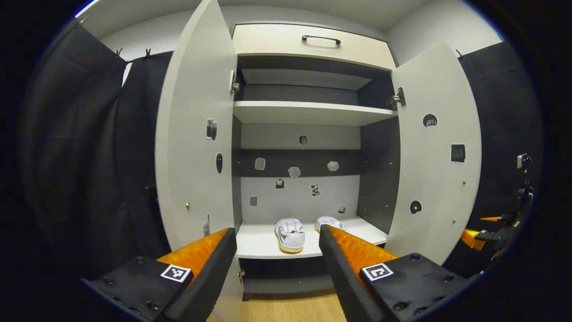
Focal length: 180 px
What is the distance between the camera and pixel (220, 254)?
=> 0.098 m
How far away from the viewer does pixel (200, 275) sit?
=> 0.069 m
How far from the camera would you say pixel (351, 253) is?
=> 0.097 m
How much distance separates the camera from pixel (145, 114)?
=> 0.697 m
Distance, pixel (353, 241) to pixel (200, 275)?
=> 0.105 m
